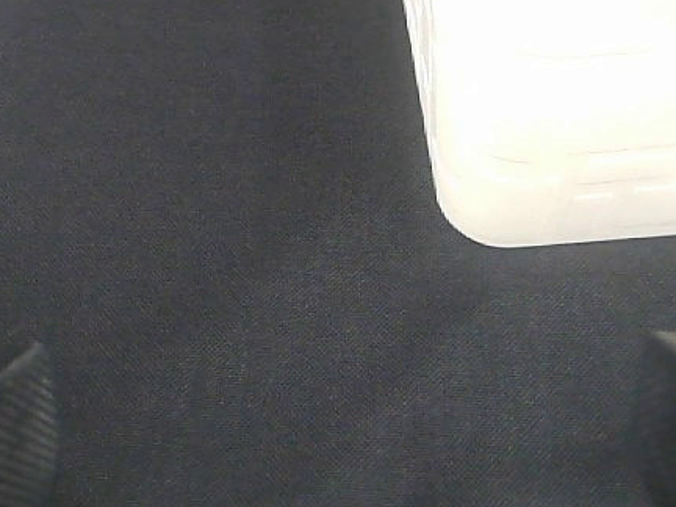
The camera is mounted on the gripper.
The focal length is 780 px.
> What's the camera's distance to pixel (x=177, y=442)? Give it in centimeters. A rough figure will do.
33 cm.
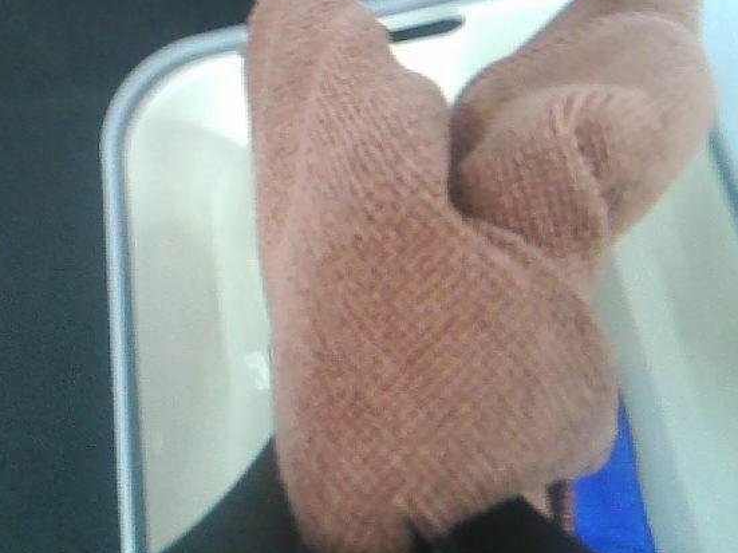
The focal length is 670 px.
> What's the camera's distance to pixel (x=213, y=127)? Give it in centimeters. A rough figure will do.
36 cm.
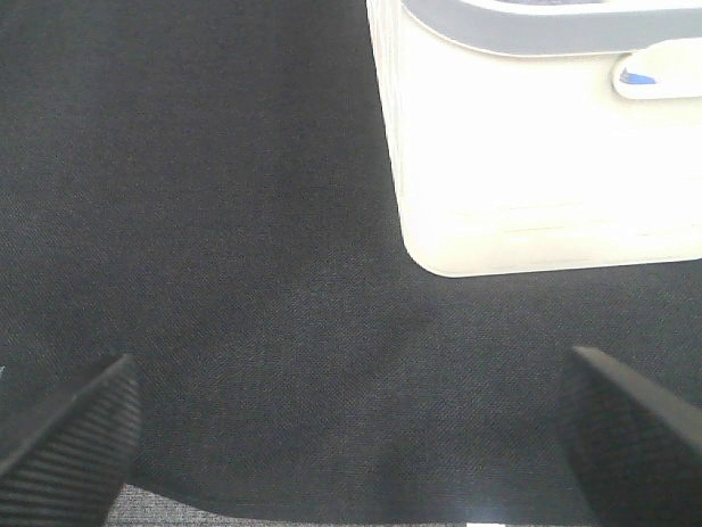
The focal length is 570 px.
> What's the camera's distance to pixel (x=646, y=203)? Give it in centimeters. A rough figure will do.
30 cm.
